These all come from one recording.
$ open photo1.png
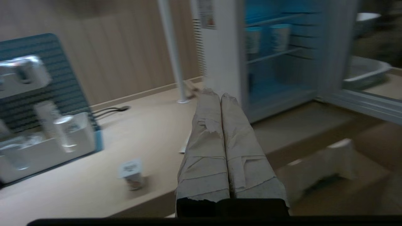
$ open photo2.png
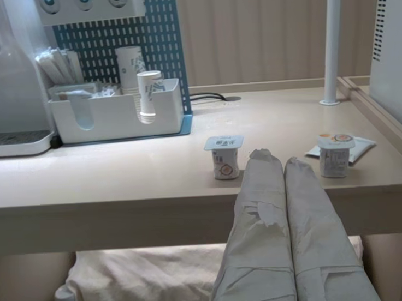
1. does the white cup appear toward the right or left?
left
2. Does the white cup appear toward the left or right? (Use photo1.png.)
right
